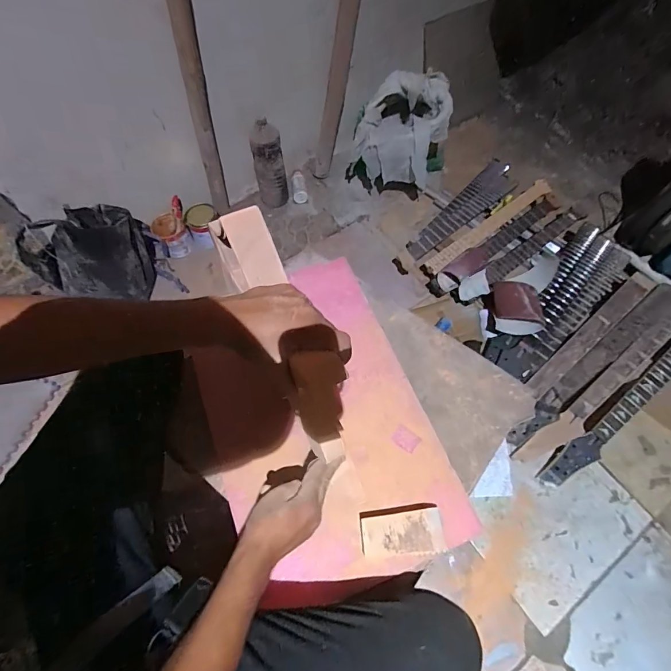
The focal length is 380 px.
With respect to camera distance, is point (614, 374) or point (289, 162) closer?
point (614, 374)

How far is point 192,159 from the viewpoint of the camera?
1.125 m

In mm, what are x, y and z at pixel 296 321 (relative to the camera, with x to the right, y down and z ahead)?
(-40, -14, 386)

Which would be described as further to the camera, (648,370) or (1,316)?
(648,370)

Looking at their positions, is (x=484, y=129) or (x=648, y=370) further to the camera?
(x=484, y=129)

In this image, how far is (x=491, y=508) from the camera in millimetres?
930

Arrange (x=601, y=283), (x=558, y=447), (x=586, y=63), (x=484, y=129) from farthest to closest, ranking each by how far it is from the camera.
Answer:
(x=484, y=129) > (x=586, y=63) > (x=601, y=283) > (x=558, y=447)

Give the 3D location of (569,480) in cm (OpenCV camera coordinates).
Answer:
(58.5, 36.2, 94.6)

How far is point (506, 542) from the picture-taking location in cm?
90.3

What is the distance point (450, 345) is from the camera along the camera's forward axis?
678 mm

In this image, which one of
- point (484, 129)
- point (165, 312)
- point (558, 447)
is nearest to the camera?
point (165, 312)

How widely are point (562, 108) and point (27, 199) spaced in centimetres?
179.3

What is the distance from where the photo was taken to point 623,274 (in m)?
1.126

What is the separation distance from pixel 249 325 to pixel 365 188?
1201 millimetres

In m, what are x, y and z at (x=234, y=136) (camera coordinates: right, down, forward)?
(-0.320, -0.631, 1.200)

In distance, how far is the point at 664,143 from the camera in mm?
1281

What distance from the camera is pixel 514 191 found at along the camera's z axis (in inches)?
51.08

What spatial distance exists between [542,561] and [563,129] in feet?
4.889

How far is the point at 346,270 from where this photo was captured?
0.733 m

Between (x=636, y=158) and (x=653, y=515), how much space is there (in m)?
1.192

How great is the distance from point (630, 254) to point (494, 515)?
0.881m

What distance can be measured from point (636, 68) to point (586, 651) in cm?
167.4

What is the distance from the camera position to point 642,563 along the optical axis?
2.863 ft
